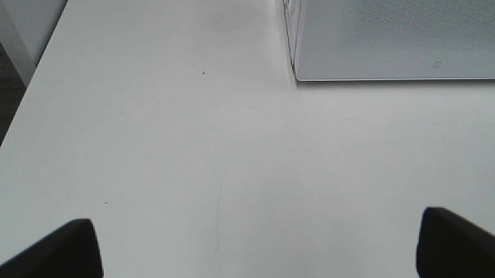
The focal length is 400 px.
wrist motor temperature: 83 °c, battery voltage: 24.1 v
Is the spot at (392, 29) left or right of the robot hand?

right

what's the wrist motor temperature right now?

the wrist motor is at 83 °c.

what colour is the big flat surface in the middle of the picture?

it's white, or a very pale grey.

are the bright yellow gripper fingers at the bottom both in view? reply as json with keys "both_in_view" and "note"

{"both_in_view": true, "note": "both fingers are partly in view in the bottom corners, but they're black, not bright yellow"}

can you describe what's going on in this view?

the camera is looking down at a mostly empty, pale flat surface with a few tiny dark specks on it. a grey, boxy thing with a flat face sits at the top right, and two dark gripper fingers poke in from the bottom corners. nothing is being held between the fingers.

